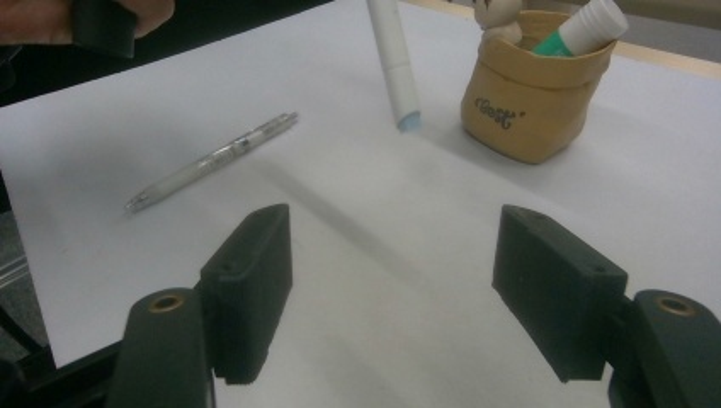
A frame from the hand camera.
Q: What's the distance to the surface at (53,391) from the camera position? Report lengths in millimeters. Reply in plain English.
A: The z-distance from the camera to the surface at (53,391) is 60 mm.
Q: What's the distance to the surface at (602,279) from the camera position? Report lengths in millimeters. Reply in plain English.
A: The z-distance from the camera to the surface at (602,279) is 67 mm.
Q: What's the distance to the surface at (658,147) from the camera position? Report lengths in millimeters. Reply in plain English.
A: The z-distance from the camera to the surface at (658,147) is 266 mm.
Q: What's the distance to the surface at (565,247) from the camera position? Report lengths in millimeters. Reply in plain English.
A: The z-distance from the camera to the surface at (565,247) is 78 mm.
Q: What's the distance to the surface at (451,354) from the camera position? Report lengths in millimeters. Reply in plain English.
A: The z-distance from the camera to the surface at (451,354) is 168 mm.
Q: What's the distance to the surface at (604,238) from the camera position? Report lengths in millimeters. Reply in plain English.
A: The z-distance from the camera to the surface at (604,238) is 209 mm.
